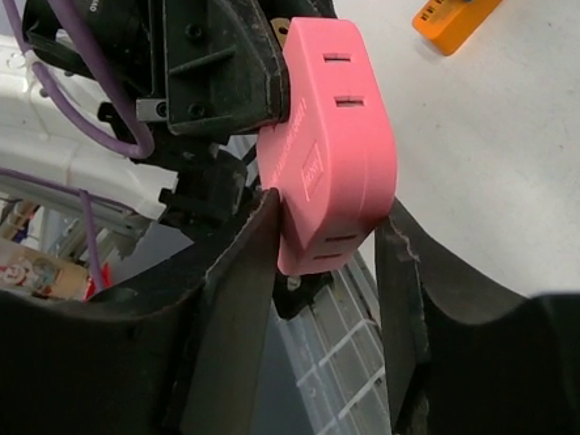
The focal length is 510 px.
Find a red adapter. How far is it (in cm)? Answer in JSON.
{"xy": [329, 159], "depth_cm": 11.2}
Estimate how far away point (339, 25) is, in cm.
13.1
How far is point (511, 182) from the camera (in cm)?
40.4
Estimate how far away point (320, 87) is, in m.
0.119
